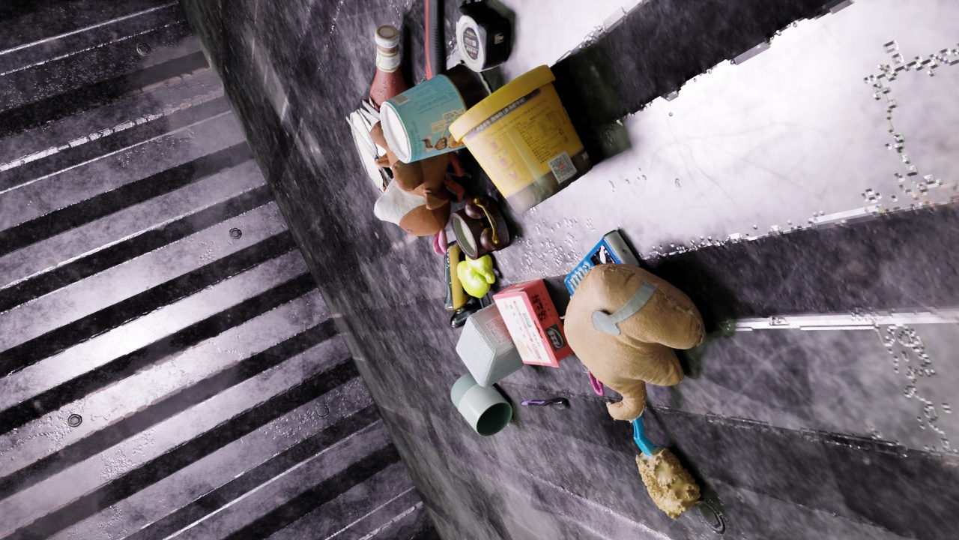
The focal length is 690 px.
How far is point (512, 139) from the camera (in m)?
0.647
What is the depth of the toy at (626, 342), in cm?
73.5
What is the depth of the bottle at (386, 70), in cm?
104.1
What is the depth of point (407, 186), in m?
0.919
